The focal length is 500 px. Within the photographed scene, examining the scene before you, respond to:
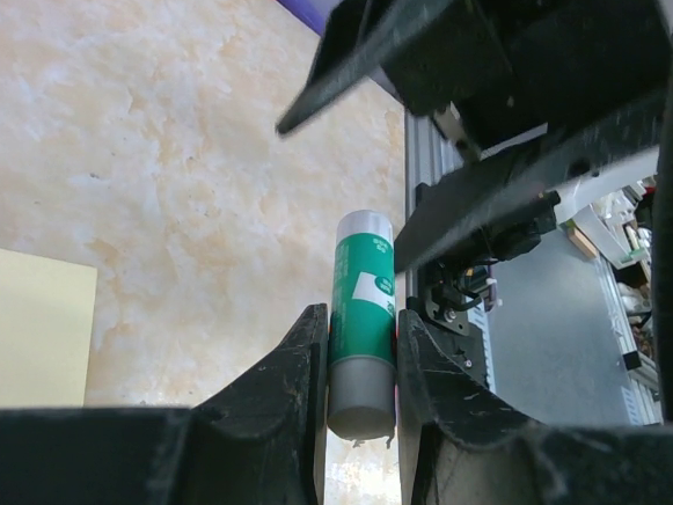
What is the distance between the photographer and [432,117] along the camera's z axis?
9.09 inches

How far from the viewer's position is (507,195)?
0.183 metres

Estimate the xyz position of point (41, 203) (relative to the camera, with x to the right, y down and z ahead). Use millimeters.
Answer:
(-182, -30, 317)

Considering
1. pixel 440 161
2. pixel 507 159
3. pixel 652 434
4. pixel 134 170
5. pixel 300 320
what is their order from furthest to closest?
pixel 440 161, pixel 134 170, pixel 507 159, pixel 300 320, pixel 652 434

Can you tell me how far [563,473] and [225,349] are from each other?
338 millimetres

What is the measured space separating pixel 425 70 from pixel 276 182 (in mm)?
278

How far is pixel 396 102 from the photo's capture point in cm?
71.2

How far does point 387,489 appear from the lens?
387 millimetres

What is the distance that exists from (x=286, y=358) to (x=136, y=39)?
42.2cm

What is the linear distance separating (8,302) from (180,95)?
0.758 ft

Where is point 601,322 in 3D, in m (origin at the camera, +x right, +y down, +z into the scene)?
(0.458, 0.121, 0.837)

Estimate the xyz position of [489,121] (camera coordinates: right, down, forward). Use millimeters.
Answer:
(69, -60, 224)

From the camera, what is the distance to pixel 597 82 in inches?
7.19

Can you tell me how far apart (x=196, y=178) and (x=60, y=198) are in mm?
106

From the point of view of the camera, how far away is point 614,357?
2.641 ft

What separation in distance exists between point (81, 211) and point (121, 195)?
31 mm

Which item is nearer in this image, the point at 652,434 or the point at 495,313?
the point at 652,434

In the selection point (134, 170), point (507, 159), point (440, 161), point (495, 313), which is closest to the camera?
point (507, 159)

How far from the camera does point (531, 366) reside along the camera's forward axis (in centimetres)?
61.1

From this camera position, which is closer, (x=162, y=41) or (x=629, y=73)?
(x=629, y=73)

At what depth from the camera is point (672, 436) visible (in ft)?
0.103

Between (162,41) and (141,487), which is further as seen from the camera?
(162,41)

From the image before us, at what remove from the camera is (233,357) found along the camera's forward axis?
13.95 inches
